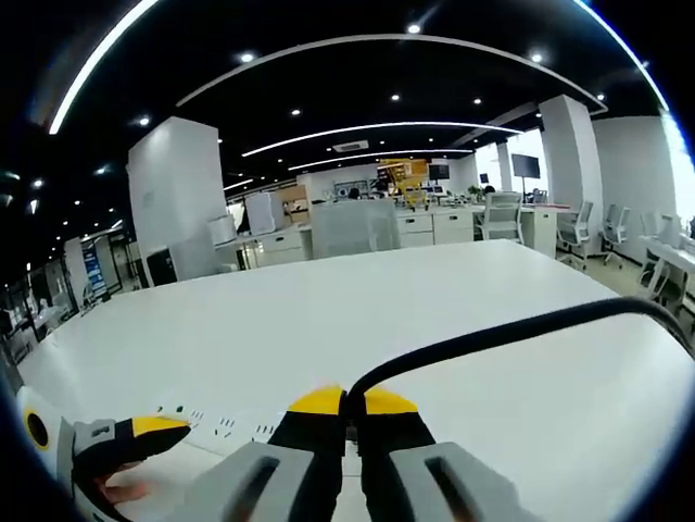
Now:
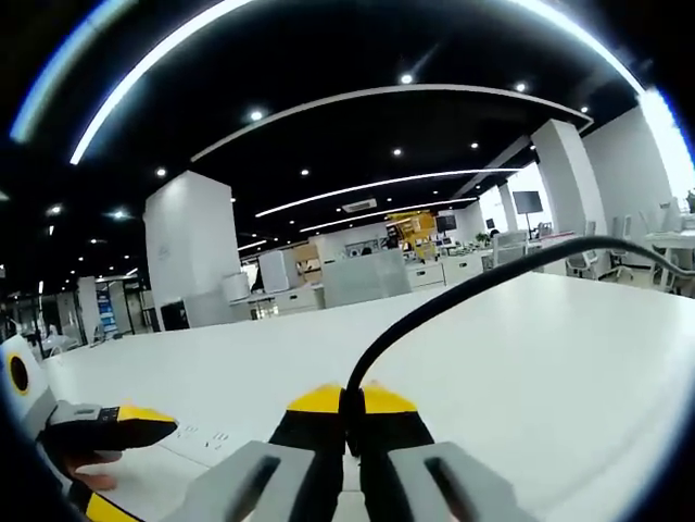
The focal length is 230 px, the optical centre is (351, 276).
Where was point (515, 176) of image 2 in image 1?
[515, 138]
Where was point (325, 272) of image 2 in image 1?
[312, 214]
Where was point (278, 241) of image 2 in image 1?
[265, 180]
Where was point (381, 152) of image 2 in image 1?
[378, 97]
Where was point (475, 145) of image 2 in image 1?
[477, 101]
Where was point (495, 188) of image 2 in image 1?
[493, 145]
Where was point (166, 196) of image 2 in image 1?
[150, 144]
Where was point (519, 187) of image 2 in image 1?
[519, 150]
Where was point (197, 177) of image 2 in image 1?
[182, 122]
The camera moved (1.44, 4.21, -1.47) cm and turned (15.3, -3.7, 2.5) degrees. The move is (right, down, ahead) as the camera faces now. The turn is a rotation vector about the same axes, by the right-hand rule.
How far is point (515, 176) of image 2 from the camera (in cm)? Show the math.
In image 1: (515, 138)
Lens distortion: too large to triangulate
Depth by eye ≈ 472.6 cm
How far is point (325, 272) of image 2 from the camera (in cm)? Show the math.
In image 1: (312, 214)
Lens distortion: small
Without the rotation = (312, 214) rotated by (-15.3, 3.7, -2.5) degrees = (327, 278)
Disparity in y = 278 − 272 = 6 px, too small to triangulate
Depth by eye ≈ 123.6 cm
